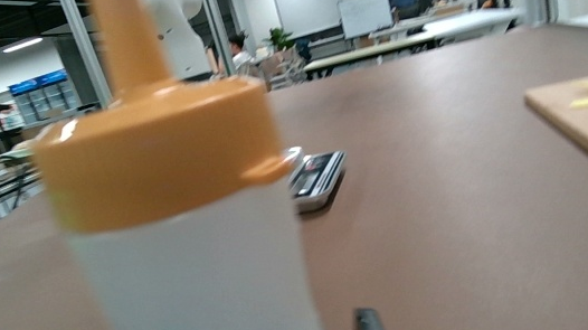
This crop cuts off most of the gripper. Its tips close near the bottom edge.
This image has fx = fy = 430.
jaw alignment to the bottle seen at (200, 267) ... Left 0.3 inches and up 2.0 inches
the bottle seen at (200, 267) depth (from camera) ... 3.1 inches
